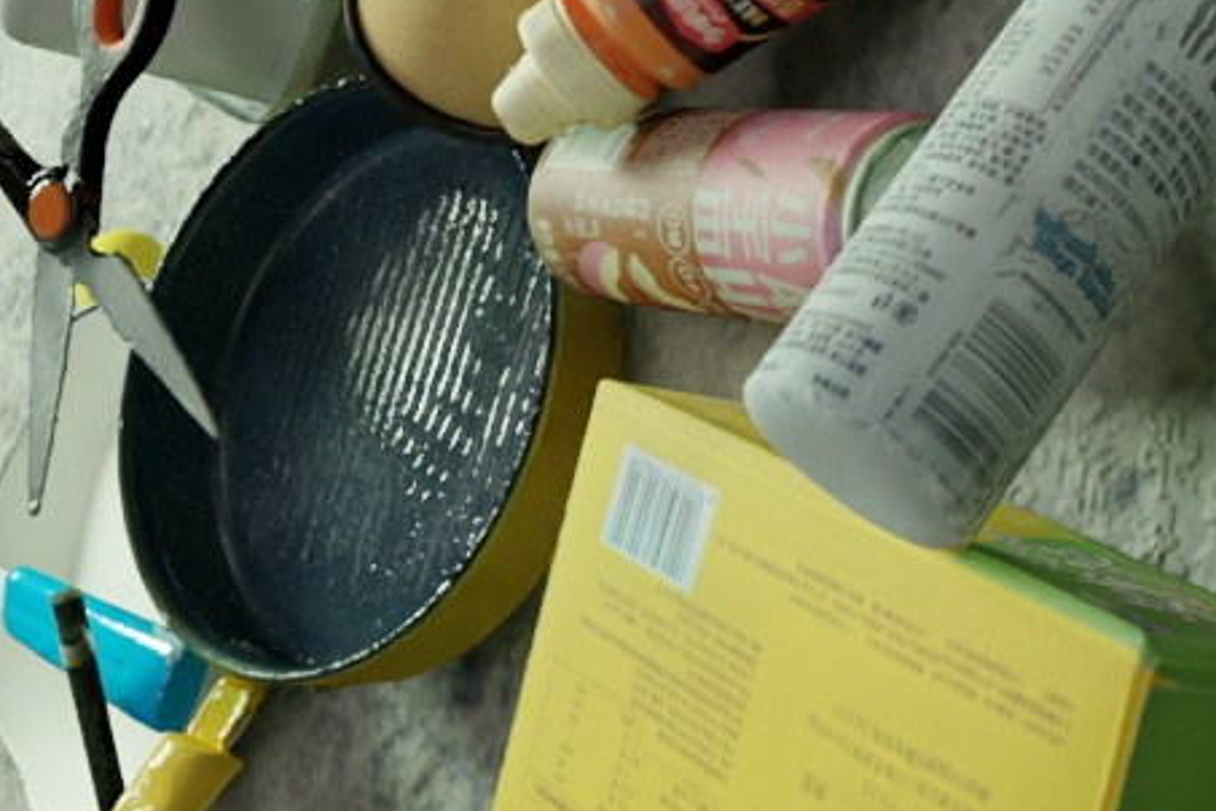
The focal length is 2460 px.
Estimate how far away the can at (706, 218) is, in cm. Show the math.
Edges: (528, 187), (887, 187)
Physical span ≈ 9.7 cm
Span in pixels = 887 − 528 = 359 px
Depth = focal length × physical span ÷ span in pixels = 2460 × 9.7 ÷ 359 = 66.5 cm
